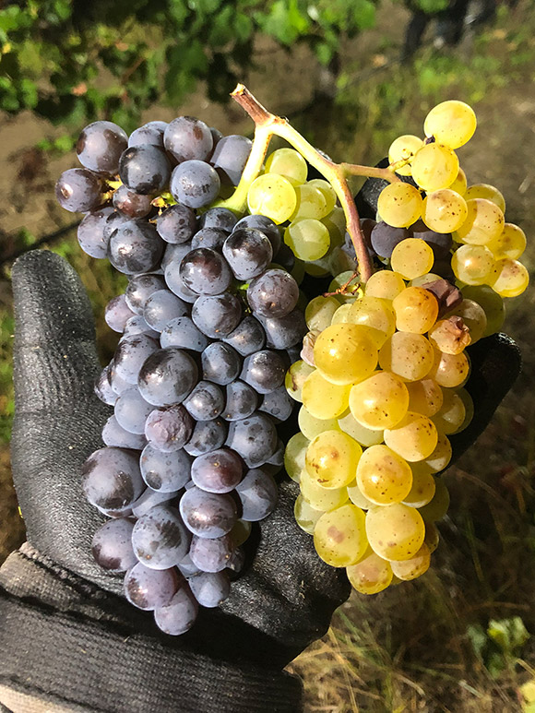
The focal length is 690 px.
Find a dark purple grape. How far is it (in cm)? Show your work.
Location: (160, 538)
Edge pixels: (158, 568), (163, 505)
Apparent size = sqrt((163 - 158)**2 + (568 - 505)**2) = 63 px
Real size ~ 1.5 cm
Depth = focal length * real size / apparent size = 690 * 1.5 / 63 = 16.4 cm
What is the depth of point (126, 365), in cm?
16.0
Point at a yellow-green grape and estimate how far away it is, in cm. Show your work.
Location: (341, 536)
Edge pixels: (332, 565), (350, 505)
Apparent size = sqrt((350 - 332)**2 + (565 - 505)**2) = 63 px
Real size ~ 1.5 cm
Depth = focal length * real size / apparent size = 690 * 1.5 / 63 = 16.4 cm
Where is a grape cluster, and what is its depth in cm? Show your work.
Location: (183, 361)
Edge pixels: (175, 121), (190, 626)
Apparent size = sqrt((190 - 175)**2 + (626 - 121)**2) = 505 px
Real size ~ 11.8 cm
Depth = focal length * real size / apparent size = 690 * 11.8 / 505 = 16.1 cm
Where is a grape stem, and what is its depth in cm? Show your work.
Location: (315, 160)
Edge pixels: (231, 95), (372, 267)
Apparent size = sqrt((372 - 231)**2 + (267 - 95)**2) = 222 px
Real size ~ 5.2 cm
Depth = focal length * real size / apparent size = 690 * 5.2 / 222 = 16.2 cm
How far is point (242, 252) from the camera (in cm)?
14.9
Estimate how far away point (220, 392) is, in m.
0.159
